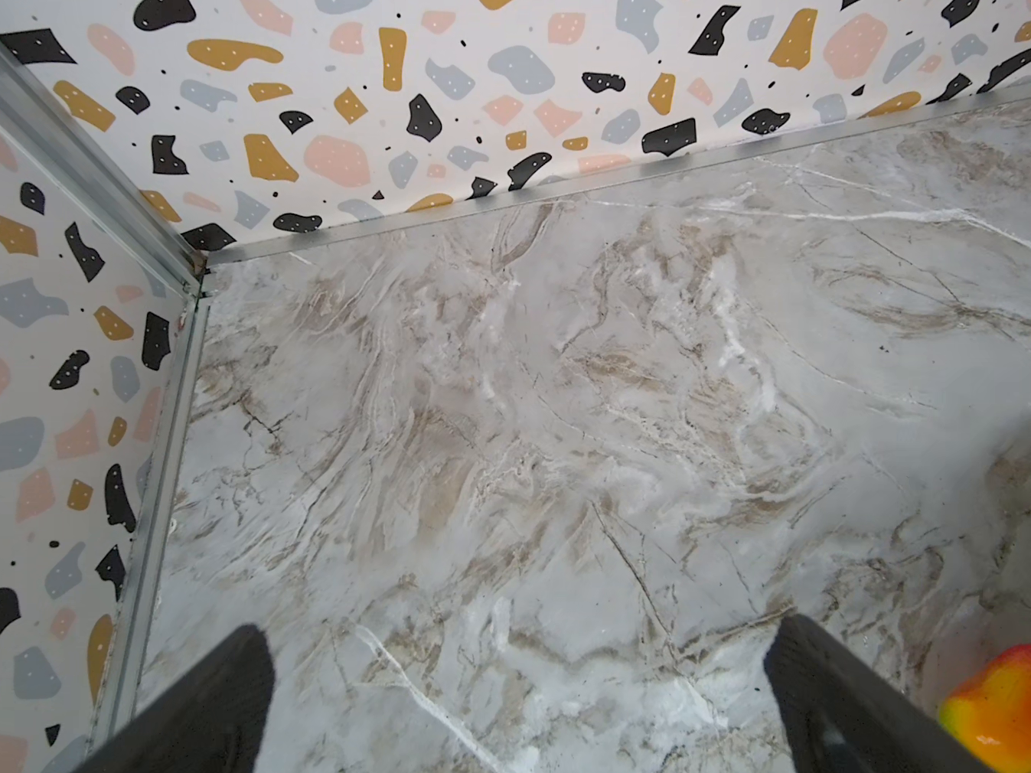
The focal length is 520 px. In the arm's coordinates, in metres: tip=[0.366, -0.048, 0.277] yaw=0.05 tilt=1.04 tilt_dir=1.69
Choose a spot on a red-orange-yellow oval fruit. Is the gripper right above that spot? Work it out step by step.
Red-orange-yellow oval fruit: pixel (1021, 711)
Going straight down, the gripper lands at: (571, 697)
Offset right in the image ≈ 0.228 m
Offset up in the image ≈ -0.009 m
Image right, in the arm's axes = (cos(yaw), sin(yaw)) = (cos(0.05), sin(0.05)) = (0.999, 0.050)
Image up, in the arm's axes = (-sin(yaw), cos(yaw)) = (-0.050, 0.999)
Move = offset right * image right + offset up * image up = 0.228 * (0.999, 0.050) + (-0.009) * (-0.050, 0.999) = (0.228, 0.002) m
New position = tip + move = (0.366, -0.048) + (0.228, 0.002) = (0.594, -0.046) m
Length of the move = sqrt(0.228^2 + 0.002^2) = 0.228 m
Lined up (within 0.02 m)? 0.228 >= 0.02, so no
